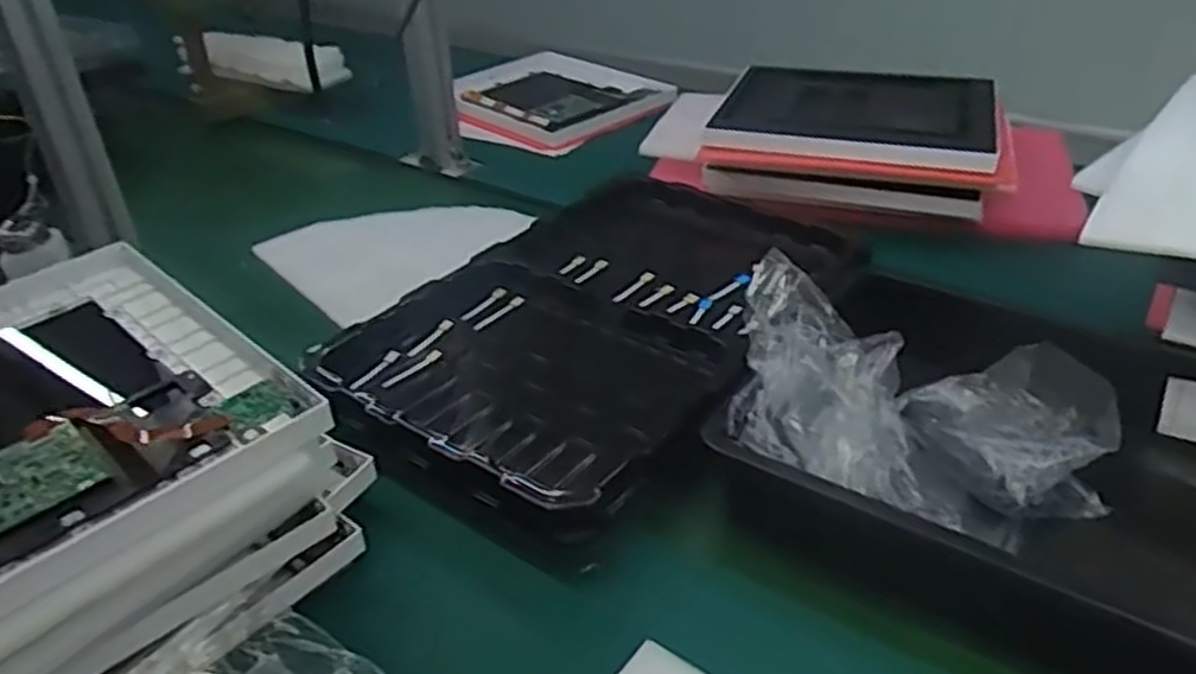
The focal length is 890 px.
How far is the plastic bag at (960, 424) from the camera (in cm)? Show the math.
Opposite edges: (746, 317), (1120, 447)
Physical size ≈ 28.0 cm
Size in the image = √((1120 - 746)² + (447 - 317)²) = 396 px
Depth = focal length × physical size / size in the image = 890 × 28.0 / 396 = 62.9 cm
